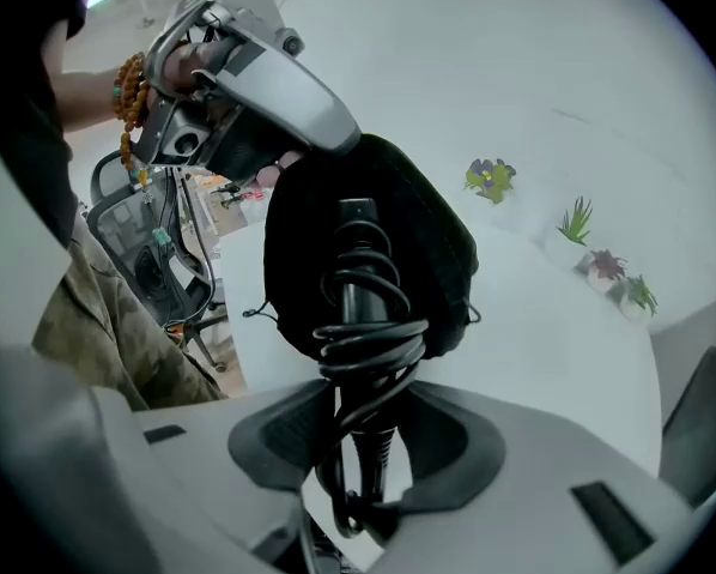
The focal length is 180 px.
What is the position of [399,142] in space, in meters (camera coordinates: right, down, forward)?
(0.138, -0.500, 0.514)

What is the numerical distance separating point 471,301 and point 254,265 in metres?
0.35

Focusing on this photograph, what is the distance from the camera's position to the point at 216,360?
93.0 cm

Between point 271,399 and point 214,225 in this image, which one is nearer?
point 271,399

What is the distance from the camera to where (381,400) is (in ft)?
0.27

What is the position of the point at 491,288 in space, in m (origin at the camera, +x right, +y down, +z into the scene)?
(0.199, 0.001, 0.231)

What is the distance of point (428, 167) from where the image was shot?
1.588ft

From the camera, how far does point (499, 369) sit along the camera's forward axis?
0.15 metres

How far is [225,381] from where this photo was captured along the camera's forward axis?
840mm

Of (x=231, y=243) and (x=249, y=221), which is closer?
(x=231, y=243)

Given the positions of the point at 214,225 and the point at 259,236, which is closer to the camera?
the point at 259,236

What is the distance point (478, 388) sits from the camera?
5.43 inches

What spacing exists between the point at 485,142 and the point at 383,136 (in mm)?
375

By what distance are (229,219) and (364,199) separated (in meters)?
3.98

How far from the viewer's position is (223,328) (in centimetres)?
108.9

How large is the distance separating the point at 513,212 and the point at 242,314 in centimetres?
60.0

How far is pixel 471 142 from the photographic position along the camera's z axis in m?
0.34

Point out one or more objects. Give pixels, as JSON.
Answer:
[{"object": "hair dryer", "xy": [362, 289]}]
